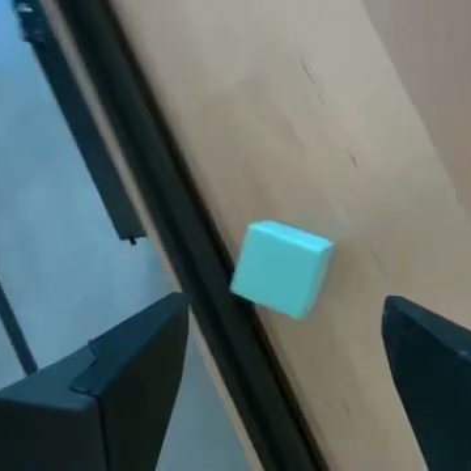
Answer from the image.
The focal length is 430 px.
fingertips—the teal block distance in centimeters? 5.3 cm.
